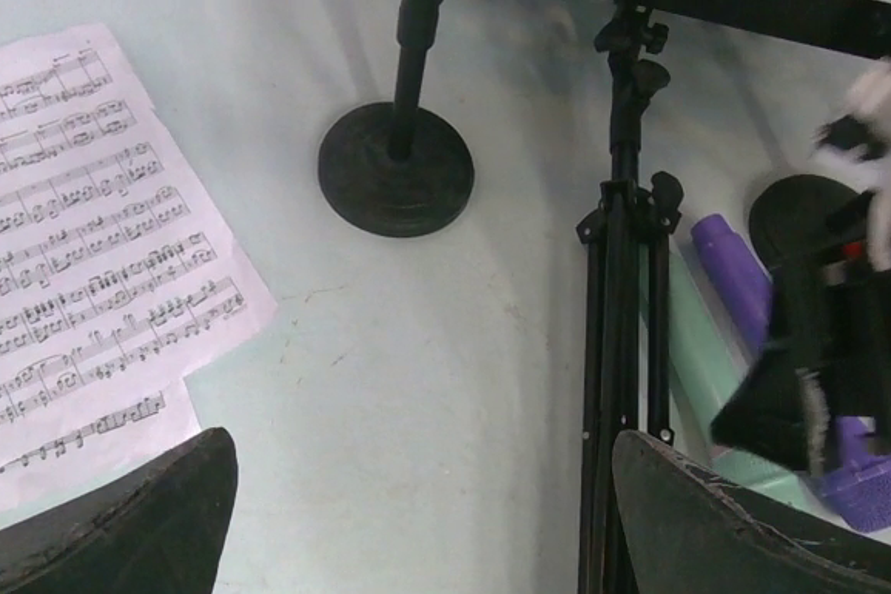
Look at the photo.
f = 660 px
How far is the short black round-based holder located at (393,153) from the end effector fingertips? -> approx 13.8in
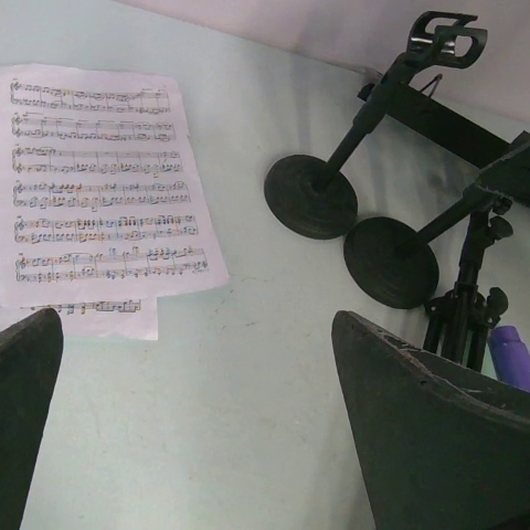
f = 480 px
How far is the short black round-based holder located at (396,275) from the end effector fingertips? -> approx 16.3in
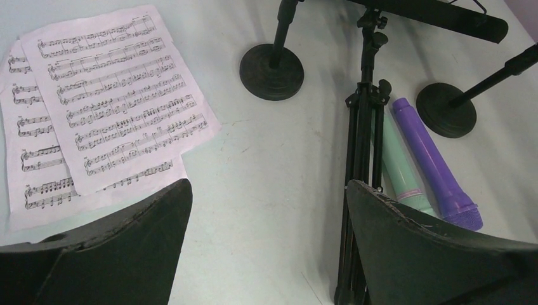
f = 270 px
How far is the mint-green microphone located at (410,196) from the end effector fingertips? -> approx 12.6in
